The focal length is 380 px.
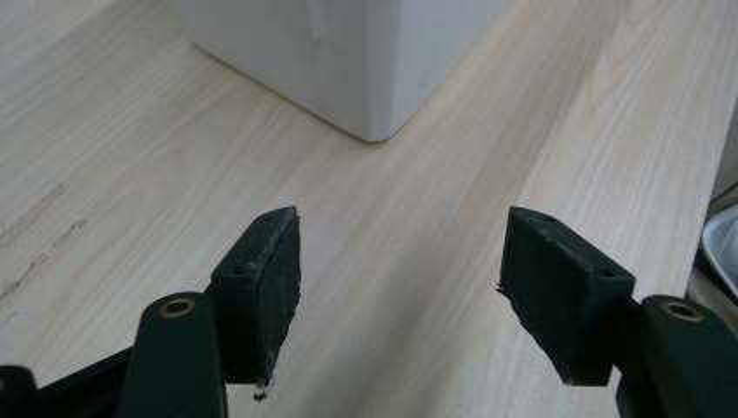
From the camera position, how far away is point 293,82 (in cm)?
19.7

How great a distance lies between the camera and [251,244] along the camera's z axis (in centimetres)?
8.2

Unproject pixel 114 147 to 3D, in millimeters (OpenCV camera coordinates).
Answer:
(-142, -35, 209)

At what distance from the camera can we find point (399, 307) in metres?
0.17

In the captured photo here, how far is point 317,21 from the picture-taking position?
147 mm

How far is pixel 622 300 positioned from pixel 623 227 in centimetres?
13.8

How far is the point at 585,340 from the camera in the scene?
0.240ft

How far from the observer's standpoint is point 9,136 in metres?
0.21

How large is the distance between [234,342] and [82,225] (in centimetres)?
16.7

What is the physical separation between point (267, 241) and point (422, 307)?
104 millimetres

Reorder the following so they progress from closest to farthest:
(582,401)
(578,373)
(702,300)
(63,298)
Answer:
(578,373) → (582,401) → (63,298) → (702,300)

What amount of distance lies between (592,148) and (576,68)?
59 millimetres

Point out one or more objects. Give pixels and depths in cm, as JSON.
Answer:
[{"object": "white rectangular plastic tub", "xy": [348, 60], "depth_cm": 15.6}]

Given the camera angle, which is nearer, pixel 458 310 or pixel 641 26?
pixel 458 310

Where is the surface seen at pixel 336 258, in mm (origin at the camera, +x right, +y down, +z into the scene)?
(-15, 23, 180)

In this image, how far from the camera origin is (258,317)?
71 millimetres

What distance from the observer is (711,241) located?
273 mm

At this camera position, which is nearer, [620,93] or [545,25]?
[620,93]
